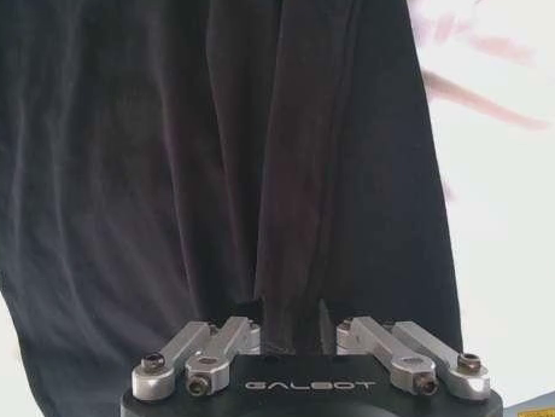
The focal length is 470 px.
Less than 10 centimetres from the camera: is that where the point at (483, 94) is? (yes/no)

No

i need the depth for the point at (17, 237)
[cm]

Somewhere near 37.0 centimetres.

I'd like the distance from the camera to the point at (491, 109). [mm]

The depth is 213 millimetres.

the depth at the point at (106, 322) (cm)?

I'd estimate 32.0 centimetres.

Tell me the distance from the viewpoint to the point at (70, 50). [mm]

369 millimetres from the camera.

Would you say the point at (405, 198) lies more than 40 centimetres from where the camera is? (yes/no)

No

